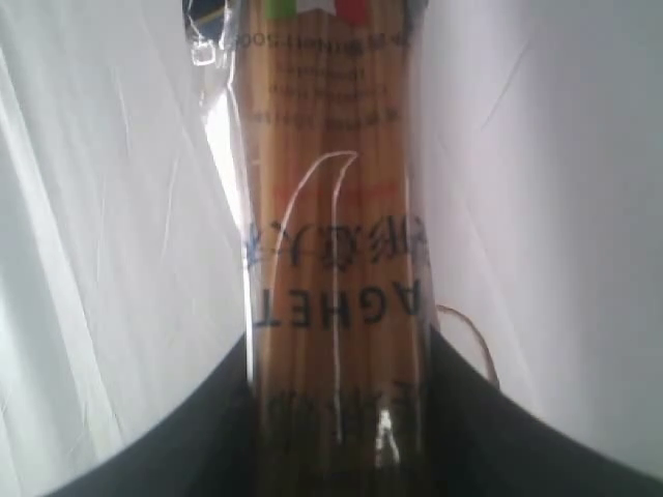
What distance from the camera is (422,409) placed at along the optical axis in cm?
8.1

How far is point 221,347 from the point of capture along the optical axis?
580mm

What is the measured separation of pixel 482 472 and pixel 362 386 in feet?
0.090

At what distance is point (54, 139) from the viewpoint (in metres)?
0.694

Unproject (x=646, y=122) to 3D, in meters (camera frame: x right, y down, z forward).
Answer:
(0.231, -0.077, 0.376)

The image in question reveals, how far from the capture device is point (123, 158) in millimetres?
634

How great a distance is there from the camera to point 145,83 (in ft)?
1.997

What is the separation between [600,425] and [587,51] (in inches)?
11.27

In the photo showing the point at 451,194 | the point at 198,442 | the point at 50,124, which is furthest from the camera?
the point at 50,124

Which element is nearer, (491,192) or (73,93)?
(491,192)

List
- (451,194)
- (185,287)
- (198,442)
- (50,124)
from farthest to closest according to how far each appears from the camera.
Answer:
(50,124), (185,287), (451,194), (198,442)

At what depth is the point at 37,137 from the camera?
711 mm

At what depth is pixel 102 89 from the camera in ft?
2.114

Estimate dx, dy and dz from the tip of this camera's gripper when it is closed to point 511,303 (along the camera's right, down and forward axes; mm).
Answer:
(149, 30, 306)

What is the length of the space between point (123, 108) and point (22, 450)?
1.775 feet

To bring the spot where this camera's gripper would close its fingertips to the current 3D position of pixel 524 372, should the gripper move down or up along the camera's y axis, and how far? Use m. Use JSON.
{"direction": "down", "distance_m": 0.085}

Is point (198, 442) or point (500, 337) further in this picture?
point (500, 337)

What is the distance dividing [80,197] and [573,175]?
586mm

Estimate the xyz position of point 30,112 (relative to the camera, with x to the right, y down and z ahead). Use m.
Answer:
(-0.415, -0.160, 0.714)

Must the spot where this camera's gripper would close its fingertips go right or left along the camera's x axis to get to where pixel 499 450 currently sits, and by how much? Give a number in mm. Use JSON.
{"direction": "right", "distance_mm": 20}

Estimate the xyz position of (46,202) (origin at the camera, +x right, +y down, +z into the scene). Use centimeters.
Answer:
(-39.1, -3.5, 71.0)

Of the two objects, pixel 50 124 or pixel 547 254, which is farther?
pixel 50 124

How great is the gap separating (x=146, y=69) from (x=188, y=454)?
0.613 metres

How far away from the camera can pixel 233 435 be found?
7.5 centimetres

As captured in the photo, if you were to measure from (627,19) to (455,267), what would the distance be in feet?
0.748

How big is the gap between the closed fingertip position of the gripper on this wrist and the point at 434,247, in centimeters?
34.9

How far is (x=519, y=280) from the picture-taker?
1.385 feet
